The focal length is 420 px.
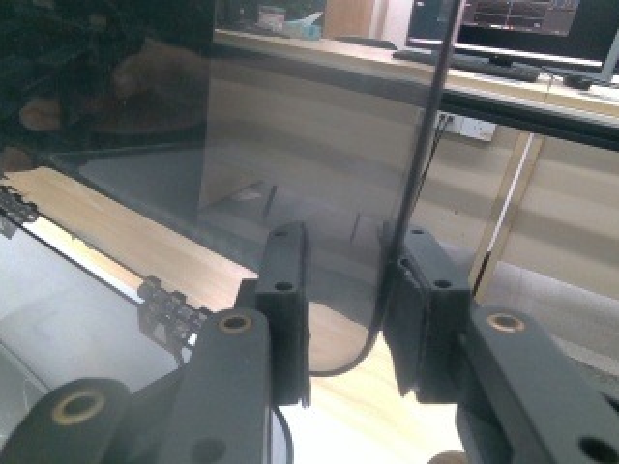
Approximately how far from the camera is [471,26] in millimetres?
1379

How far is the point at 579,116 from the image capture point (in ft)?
2.433

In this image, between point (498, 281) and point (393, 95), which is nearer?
point (393, 95)

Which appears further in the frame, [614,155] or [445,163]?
[445,163]

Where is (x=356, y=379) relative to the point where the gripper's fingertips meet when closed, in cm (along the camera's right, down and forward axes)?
(2.2, 8.9, 15.8)

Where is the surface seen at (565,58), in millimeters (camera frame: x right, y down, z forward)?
(776, -524, 1263)

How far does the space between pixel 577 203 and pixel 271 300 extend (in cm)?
125.6

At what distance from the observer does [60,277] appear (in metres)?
0.163

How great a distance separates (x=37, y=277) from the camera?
0.177m

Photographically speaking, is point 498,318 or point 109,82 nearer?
point 498,318

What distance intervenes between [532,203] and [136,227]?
4.003 feet

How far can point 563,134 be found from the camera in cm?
74.9

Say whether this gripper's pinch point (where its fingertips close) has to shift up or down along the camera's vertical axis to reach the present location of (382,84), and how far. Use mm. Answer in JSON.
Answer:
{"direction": "up", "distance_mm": 34}

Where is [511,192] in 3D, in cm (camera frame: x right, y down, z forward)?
(56.4, -11.1, 116.9)

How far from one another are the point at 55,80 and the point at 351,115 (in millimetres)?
139

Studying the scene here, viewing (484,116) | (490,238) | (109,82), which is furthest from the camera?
(490,238)

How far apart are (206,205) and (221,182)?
11 millimetres

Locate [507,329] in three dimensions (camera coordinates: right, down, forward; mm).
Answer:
(31, 15, 66)

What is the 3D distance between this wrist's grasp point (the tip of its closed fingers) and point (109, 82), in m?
0.100

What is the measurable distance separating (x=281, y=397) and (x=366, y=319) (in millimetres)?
28

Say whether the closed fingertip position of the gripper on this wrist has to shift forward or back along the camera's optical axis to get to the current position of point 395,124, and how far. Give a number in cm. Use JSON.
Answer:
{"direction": "back", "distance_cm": 3.3}

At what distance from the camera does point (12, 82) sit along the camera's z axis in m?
0.177

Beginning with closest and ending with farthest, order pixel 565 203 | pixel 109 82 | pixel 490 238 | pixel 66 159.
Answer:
pixel 109 82 < pixel 66 159 < pixel 565 203 < pixel 490 238

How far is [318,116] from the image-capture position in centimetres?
8.8

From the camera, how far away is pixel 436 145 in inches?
47.47

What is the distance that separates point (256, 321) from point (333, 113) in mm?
45

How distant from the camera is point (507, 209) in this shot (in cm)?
119.3
